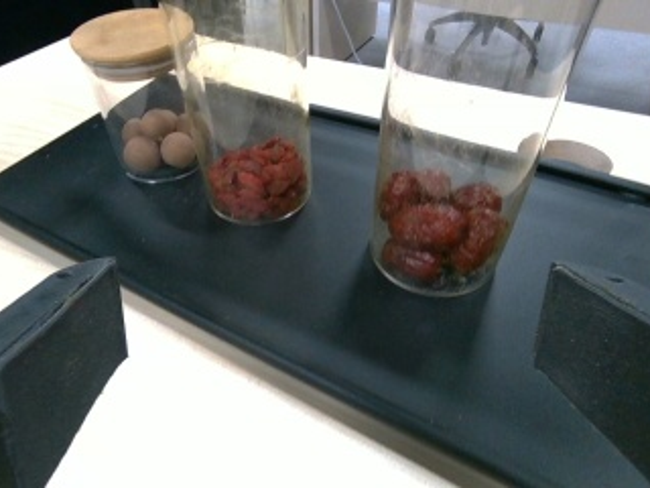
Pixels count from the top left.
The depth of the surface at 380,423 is 7.2 in.
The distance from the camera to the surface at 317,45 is 67.0 in.
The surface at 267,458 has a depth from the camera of 6.8 in.
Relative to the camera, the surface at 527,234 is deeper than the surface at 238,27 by 2.8 in.
